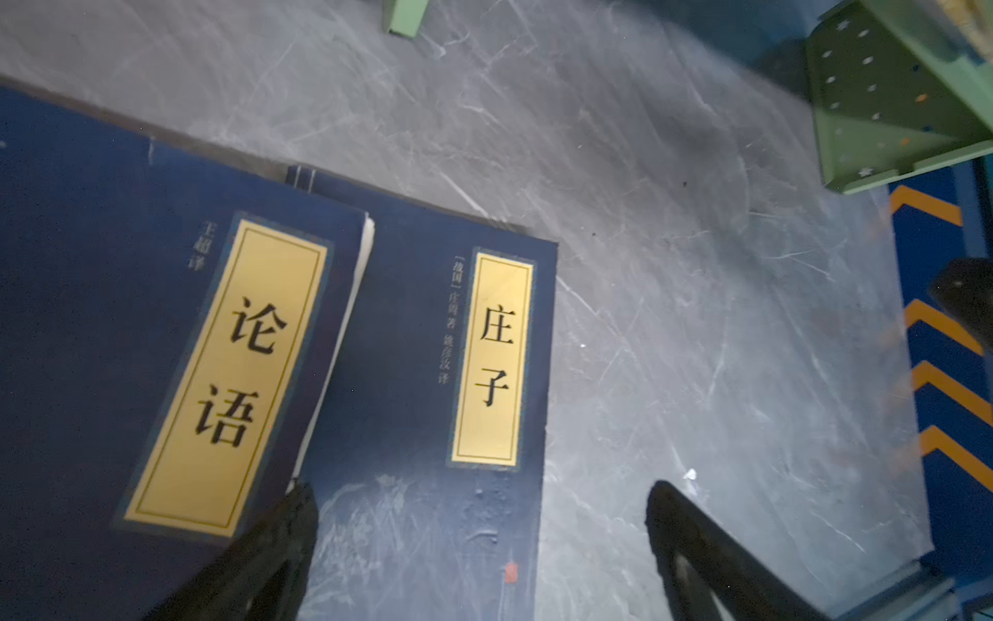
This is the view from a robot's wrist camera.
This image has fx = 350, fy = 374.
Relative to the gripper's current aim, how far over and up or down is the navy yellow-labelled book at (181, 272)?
10.3 cm to the left and 4.4 cm up.
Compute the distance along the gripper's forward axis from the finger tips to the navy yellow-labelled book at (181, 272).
About 4.8 cm.
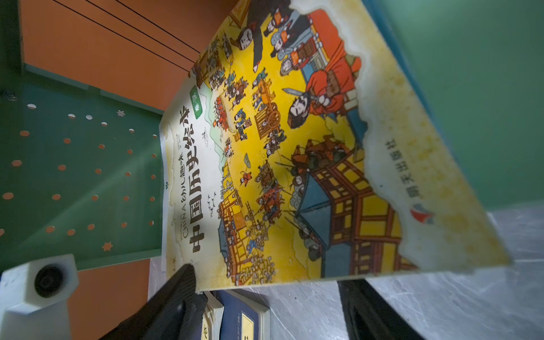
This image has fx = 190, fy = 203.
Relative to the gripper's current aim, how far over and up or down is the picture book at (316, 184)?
2.4 cm to the right and 3.7 cm up.
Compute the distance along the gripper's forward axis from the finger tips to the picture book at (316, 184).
About 2.0 cm.
